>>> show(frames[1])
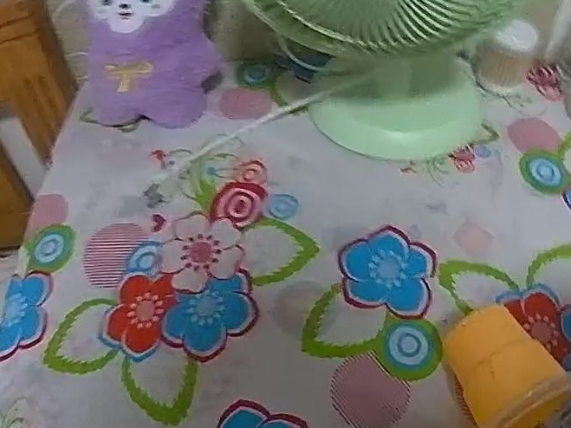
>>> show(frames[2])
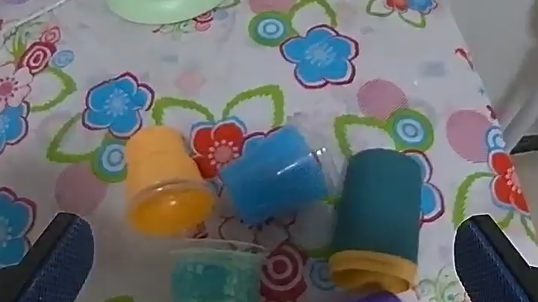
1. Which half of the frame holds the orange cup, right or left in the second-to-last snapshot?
right
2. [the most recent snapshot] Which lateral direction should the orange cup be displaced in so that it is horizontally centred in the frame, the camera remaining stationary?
right
